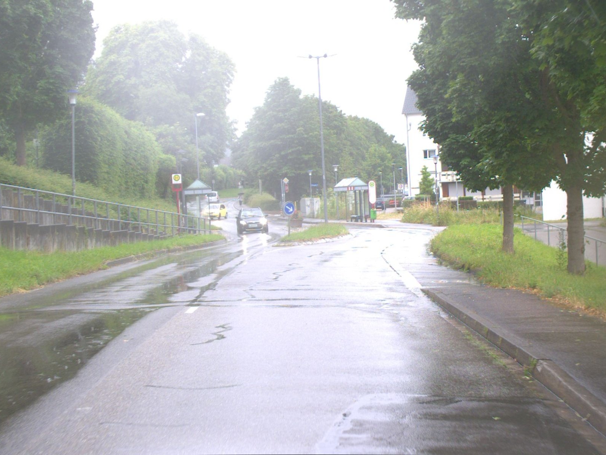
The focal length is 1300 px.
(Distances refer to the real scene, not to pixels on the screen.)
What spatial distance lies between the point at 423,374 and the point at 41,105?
40585 mm

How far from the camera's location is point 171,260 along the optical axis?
143 ft

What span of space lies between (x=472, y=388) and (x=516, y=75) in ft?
49.9

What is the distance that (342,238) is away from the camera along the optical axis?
48.7 m

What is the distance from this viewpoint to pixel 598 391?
9740 mm

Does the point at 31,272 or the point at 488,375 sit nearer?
the point at 488,375

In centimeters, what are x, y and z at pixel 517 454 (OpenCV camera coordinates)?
(129, 135, 780)

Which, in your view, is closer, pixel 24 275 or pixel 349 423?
pixel 349 423

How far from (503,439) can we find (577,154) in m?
19.2

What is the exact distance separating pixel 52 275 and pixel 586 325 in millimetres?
13898

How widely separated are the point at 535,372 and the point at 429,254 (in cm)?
2453

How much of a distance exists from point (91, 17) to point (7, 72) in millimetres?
9173

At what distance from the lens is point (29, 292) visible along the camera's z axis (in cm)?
2267

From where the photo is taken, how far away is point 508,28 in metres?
24.3

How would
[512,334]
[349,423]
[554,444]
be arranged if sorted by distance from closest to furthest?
1. [554,444]
2. [349,423]
3. [512,334]

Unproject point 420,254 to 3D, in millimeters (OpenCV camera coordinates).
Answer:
(3241, 739, 35697)

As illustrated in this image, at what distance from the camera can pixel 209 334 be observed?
14.2 m

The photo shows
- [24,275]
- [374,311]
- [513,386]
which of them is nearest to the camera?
[513,386]

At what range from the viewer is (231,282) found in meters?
23.2

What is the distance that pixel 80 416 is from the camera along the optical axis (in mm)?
9033

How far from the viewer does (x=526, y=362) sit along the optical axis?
39.0 ft

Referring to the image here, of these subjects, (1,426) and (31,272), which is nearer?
(1,426)

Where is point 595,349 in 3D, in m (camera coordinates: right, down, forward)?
(2.69, 1.11, 11.93)
